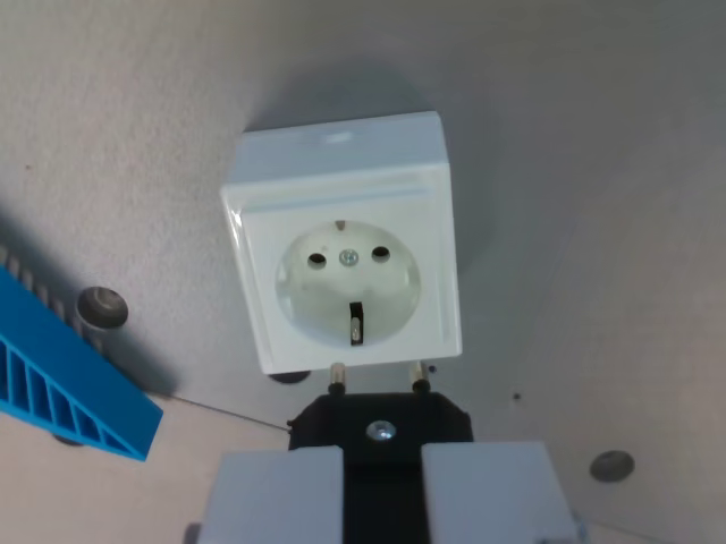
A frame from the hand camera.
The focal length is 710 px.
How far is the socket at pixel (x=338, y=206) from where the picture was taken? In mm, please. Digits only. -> 177
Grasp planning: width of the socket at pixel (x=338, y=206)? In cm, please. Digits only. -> 5.7
